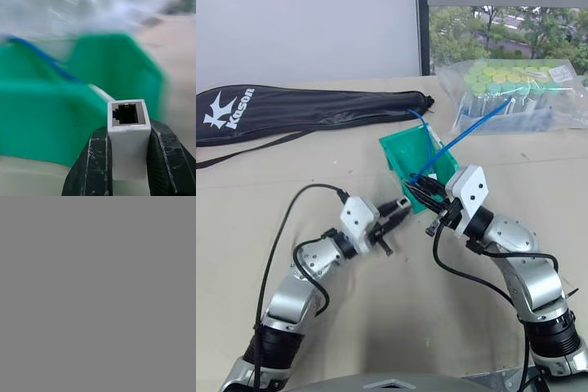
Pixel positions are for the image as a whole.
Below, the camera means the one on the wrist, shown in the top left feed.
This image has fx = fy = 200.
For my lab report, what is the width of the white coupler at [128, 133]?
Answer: Close to 1.5 cm.
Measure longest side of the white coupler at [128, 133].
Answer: Somewhere around 3.6 cm.
